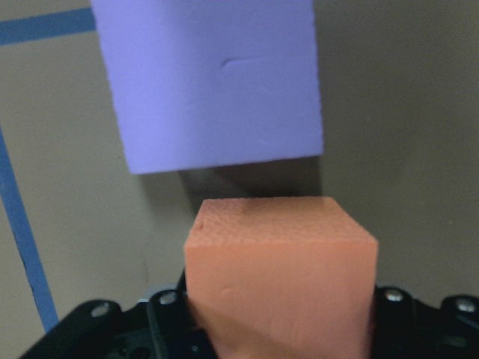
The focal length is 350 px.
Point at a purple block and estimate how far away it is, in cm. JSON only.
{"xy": [212, 82], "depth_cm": 9.7}
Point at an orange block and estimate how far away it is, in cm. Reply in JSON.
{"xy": [281, 276], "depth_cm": 10.8}
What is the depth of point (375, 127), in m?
0.158
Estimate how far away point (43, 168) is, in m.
0.163
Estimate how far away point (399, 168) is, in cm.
16.1
